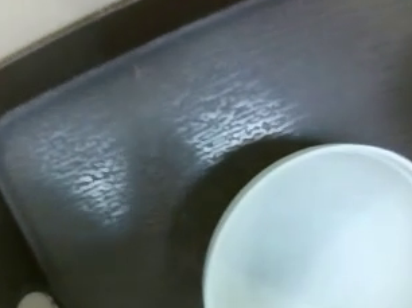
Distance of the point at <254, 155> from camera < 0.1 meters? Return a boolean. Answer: False
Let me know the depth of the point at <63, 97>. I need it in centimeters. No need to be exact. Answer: Looks like 21 centimeters.
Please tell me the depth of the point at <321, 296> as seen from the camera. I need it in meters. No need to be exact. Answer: The depth is 0.23 meters.
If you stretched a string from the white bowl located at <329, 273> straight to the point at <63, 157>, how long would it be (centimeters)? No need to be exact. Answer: Roughly 14 centimeters.
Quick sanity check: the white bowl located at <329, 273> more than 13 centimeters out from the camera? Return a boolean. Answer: True
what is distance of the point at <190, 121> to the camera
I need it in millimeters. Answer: Approximately 229 millimeters.
